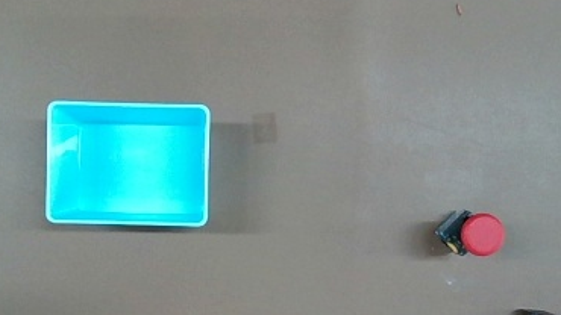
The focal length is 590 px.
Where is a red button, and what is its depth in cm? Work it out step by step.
Position in the image: (484, 233)
Edge pixels: (461, 234), (504, 234)
Size in the image = 504 - 461 = 43 px
Real size ≈ 3.8 cm
Depth = focal length * real size / size in the image = 590 * 3.8 / 43 = 52.1 cm
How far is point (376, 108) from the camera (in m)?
0.592
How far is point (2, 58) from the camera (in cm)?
58.5
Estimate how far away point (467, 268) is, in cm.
60.0
